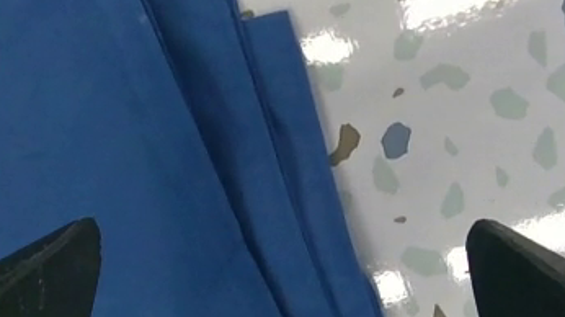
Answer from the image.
Question: how far r the fingers from the cloth near 12,107
Use centimeters. A rough figure will do. Answer in a sentence.
Answer: The straight-line distance between the gripper tips and the cloth near 12,107 is 17 cm.

